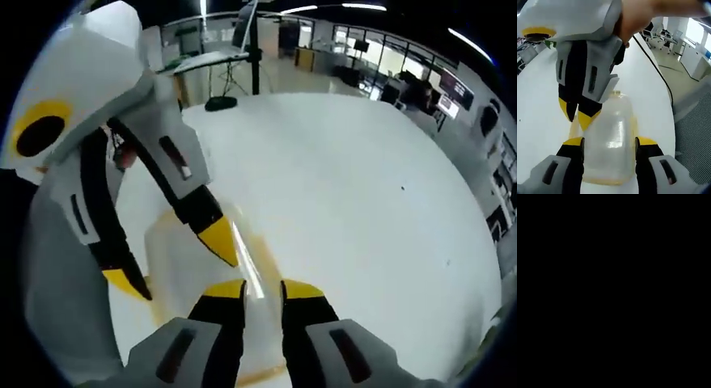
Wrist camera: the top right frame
depth to the spot at <606, 102> (centimetres)	25.4
the spot at <676, 45> observed depth (centimetres)	211.2
the spot at <661, 148> range from camera (centimetres)	16.9
camera distance difference the spot at <547, 62> vs the spot at <609, 117> (centimetres)	21.0
range delta the spot at <587, 167> minus the spot at <562, 73> (centimetres)	5.1
